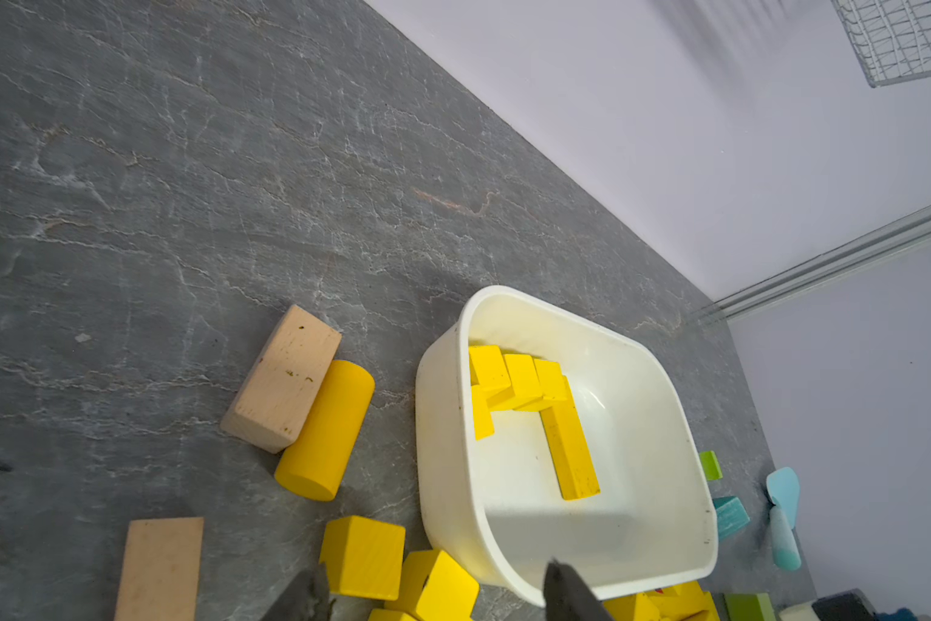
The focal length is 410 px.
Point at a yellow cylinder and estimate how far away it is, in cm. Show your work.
Pixel: (310, 469)
Opposite edges: (305, 421), (355, 440)
Span in the image = sqrt((355 - 305)^2 + (440 - 421)^2) = 53 px
Real span ≈ 2.5 cm
Depth = focal length * real span / span in the image = 410 * 2.5 / 53 = 19.3 cm
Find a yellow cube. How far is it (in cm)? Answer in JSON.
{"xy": [440, 588], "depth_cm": 19.6}
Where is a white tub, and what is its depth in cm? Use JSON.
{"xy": [634, 538], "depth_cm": 34.2}
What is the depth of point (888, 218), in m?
0.66
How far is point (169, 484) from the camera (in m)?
0.17
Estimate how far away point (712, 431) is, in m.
0.54
